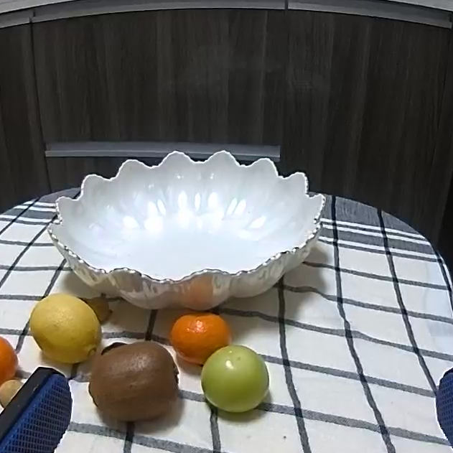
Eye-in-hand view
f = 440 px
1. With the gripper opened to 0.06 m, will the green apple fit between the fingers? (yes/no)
yes
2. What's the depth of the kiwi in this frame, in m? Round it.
0.27
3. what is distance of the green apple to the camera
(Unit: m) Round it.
0.29
